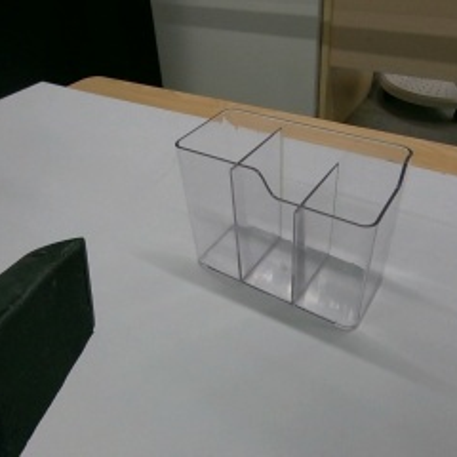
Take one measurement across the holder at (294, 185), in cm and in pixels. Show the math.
Actual size ~ 11.2 cm
Edges: (261, 289), (299, 124)
Size in pixels = sqrt((299 - 261)**2 + (289 - 124)**2) = 169 px
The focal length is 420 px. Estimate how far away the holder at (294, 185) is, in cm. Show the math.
Distance from the camera = focal length * actual size / size in pixels = 420 * 11.2 / 169 = 27.8 cm
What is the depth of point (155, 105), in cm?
59.7
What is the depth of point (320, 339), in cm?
25.4
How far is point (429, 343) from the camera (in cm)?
24.7
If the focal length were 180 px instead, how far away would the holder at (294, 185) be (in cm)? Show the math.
Distance from the camera = focal length * actual size / size in pixels = 180 * 11.2 / 169 = 11.9 cm
